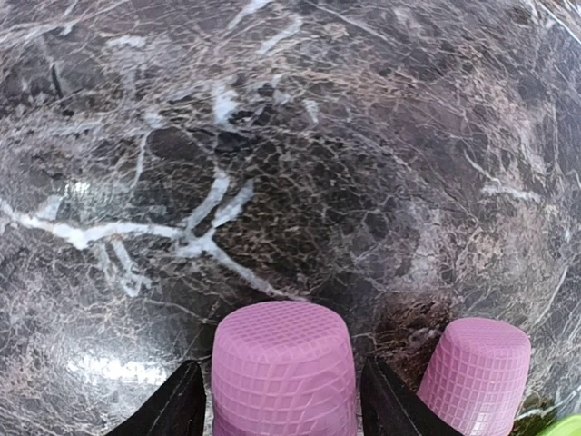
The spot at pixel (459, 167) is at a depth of 5 inches.
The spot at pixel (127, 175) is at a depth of 4 inches.
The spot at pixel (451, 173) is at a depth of 5 inches.
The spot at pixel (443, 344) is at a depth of 4 inches.
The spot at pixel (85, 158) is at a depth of 4 inches.
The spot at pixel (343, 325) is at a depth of 3 inches.
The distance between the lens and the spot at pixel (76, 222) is 4 inches.
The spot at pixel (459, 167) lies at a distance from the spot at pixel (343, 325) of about 3 inches.
